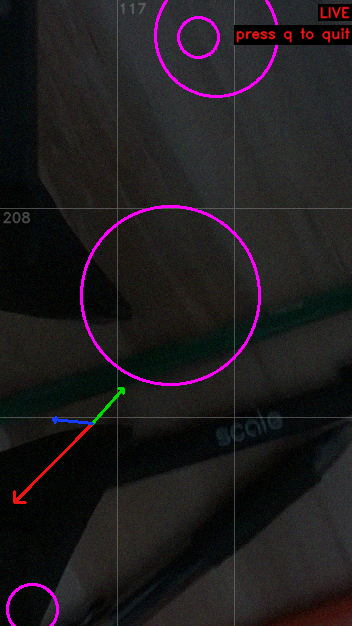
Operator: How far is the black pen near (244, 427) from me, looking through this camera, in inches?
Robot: 4.1 inches
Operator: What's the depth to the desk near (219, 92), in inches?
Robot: 4.3 inches
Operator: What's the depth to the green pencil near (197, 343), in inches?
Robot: 4.3 inches
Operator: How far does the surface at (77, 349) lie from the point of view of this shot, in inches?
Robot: 4.4 inches
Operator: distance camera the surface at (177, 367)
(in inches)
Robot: 4.3 inches
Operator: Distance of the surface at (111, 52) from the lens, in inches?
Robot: 4.3 inches
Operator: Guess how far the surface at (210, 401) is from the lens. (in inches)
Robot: 4.4 inches
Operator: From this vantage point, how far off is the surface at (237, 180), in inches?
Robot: 4.3 inches
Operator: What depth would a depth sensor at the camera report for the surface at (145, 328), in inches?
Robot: 4.4 inches
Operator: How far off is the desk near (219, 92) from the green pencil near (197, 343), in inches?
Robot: 2.7 inches
